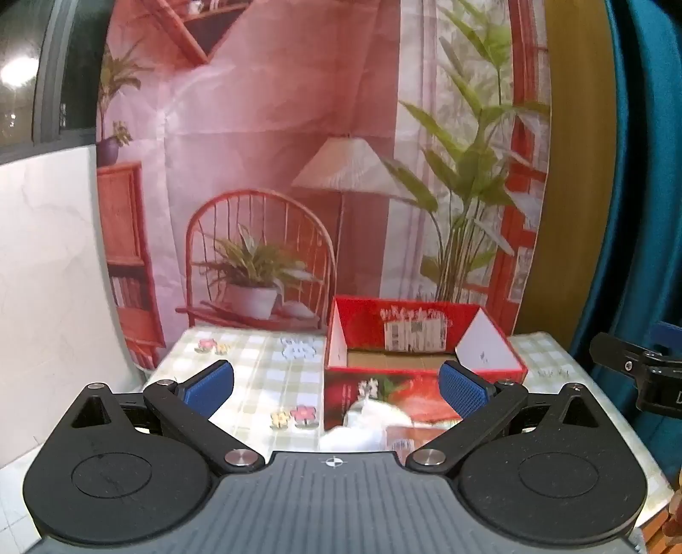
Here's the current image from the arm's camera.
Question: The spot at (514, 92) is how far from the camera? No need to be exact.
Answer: 53cm.

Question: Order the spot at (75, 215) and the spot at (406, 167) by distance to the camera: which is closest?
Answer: The spot at (406, 167).

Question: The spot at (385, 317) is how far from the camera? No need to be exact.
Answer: 61cm.

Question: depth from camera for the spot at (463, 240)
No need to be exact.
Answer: 69cm.

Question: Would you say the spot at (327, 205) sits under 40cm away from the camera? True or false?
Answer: False.

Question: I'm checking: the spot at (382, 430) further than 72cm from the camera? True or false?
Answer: False.

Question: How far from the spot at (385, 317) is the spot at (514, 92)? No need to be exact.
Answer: 59cm.

